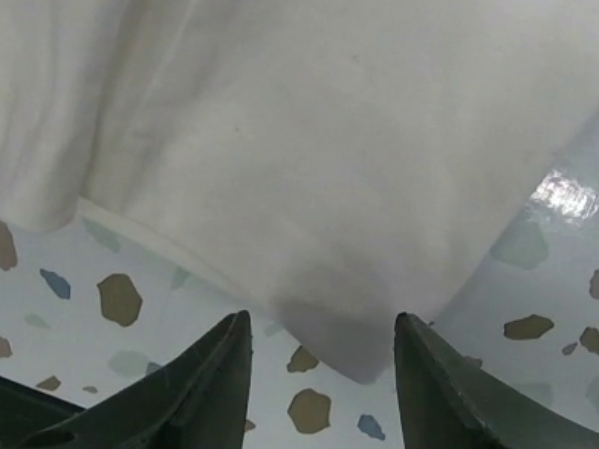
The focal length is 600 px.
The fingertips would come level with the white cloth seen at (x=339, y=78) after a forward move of 4.7 centimeters.
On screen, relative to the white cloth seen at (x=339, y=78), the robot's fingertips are lower.
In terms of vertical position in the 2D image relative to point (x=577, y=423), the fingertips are further up.
